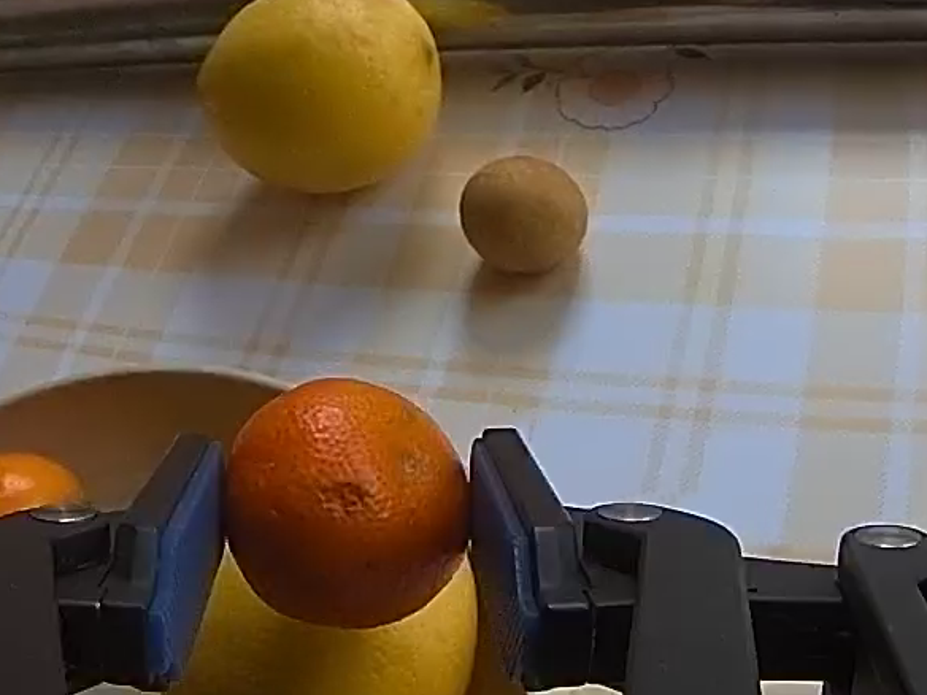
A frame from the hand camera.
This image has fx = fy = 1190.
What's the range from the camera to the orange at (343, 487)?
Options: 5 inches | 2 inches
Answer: 5 inches
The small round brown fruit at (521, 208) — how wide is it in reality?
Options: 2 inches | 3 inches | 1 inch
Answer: 1 inch
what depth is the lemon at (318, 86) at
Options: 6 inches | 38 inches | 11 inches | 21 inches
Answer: 11 inches
